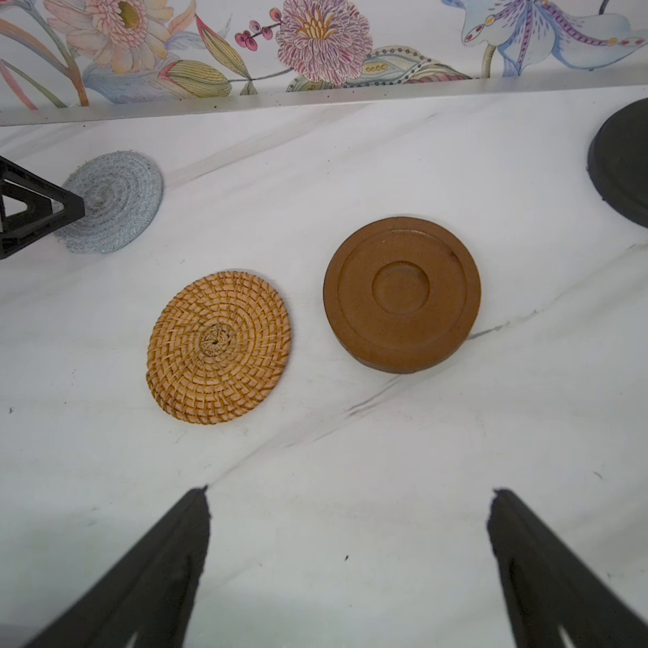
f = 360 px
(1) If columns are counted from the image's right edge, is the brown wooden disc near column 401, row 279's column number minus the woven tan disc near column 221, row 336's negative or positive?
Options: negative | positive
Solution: negative
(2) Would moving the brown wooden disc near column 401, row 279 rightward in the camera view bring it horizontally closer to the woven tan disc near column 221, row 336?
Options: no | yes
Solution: no
